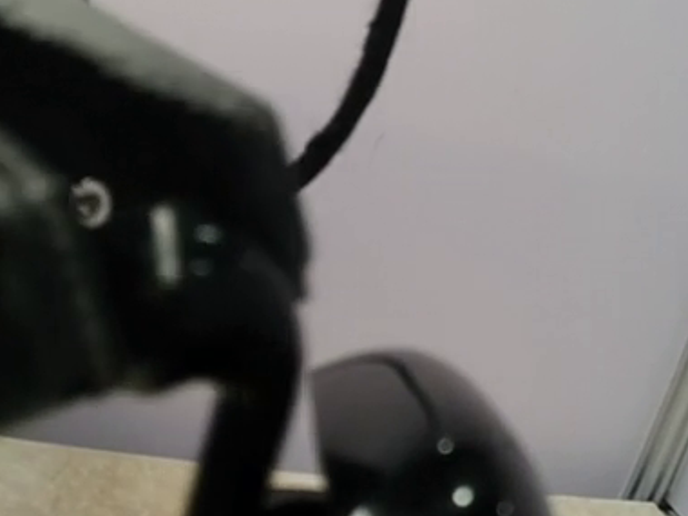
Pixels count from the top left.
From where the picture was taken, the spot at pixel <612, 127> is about 0.84 meters away.
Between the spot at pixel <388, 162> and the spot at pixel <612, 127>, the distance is 0.22 meters.
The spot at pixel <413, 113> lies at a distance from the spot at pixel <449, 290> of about 0.17 meters.
